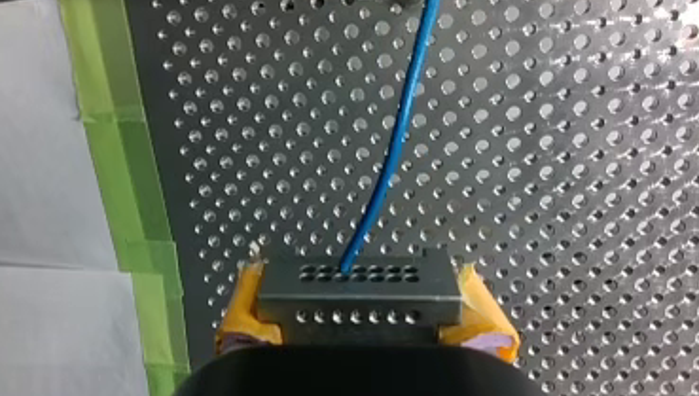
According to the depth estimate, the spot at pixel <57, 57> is 16.2 in from the camera.
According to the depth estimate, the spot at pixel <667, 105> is 13.7 in from the camera.
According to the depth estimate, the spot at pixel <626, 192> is 14.5 in from the camera.
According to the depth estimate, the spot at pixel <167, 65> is 15.8 in from the camera.
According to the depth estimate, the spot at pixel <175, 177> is 16.6 in from the camera.
